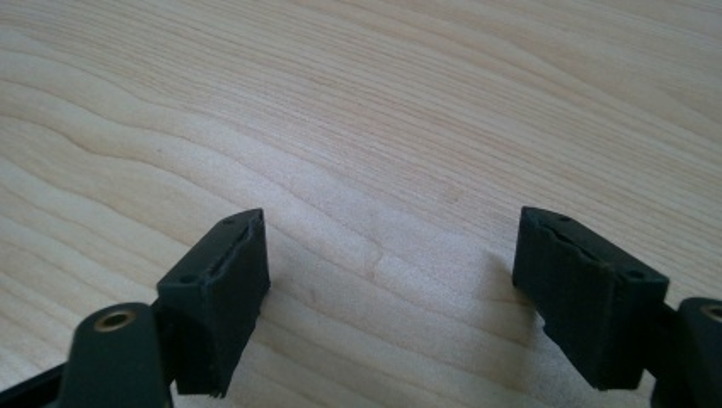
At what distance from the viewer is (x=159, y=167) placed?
0.13m

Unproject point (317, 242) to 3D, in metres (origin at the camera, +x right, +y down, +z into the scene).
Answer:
(-0.013, 0.012, 0.112)

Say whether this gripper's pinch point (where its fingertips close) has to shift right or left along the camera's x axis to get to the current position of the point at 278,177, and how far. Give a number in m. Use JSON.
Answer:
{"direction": "left", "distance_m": 0.036}

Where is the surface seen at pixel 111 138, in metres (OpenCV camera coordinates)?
(-0.089, -0.023, 0.132)

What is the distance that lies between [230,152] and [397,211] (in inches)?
2.42

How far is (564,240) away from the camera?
0.07 metres

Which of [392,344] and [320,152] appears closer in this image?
[392,344]

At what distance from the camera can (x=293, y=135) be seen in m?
0.13

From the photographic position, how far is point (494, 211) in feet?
0.38

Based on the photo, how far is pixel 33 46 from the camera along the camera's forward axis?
0.513ft

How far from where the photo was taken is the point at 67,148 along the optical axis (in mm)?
129

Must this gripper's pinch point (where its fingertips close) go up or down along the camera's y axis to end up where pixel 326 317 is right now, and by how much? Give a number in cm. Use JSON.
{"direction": "down", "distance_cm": 2.4}

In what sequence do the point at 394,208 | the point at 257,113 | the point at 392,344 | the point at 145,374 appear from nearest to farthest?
1. the point at 145,374
2. the point at 392,344
3. the point at 394,208
4. the point at 257,113

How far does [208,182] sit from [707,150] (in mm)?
173

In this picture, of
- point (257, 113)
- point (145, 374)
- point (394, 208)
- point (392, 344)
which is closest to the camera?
point (145, 374)

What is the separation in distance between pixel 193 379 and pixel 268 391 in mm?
34

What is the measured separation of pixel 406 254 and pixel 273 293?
40 mm

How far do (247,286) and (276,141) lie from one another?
0.221 ft

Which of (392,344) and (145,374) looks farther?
(392,344)

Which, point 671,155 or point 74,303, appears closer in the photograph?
point 74,303

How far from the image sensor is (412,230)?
11.4 cm

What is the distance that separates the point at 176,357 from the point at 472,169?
0.10m

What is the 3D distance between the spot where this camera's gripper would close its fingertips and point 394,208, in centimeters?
0.8

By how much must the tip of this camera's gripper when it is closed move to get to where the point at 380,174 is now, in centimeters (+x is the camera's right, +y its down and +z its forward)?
(-0.2, -1.6, 1.2)

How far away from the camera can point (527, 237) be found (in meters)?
0.08

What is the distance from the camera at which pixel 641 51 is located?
0.16 meters

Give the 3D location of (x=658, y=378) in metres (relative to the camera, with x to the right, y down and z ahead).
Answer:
(0.049, 0.029, 0.061)
